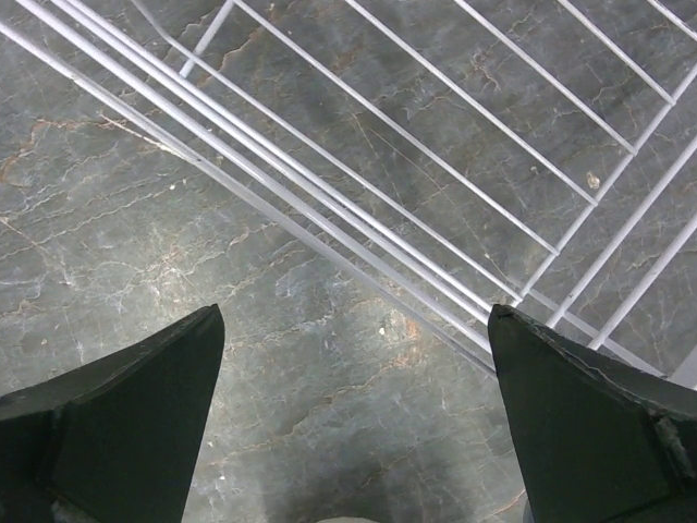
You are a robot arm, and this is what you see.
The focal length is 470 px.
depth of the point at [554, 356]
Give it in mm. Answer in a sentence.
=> In this image, the depth of the point at [554, 356] is roughly 100 mm.
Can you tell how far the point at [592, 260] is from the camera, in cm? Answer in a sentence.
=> Relative to the camera, the point at [592, 260] sits at a depth of 26.6 cm.
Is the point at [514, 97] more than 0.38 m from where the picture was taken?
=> no
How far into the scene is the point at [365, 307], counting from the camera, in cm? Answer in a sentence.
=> In camera coordinates, the point at [365, 307] has a depth of 26.7 cm.
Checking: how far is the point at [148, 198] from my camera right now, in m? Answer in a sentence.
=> The distance from the camera to the point at [148, 198] is 0.249 m.
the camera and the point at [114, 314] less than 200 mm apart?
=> no
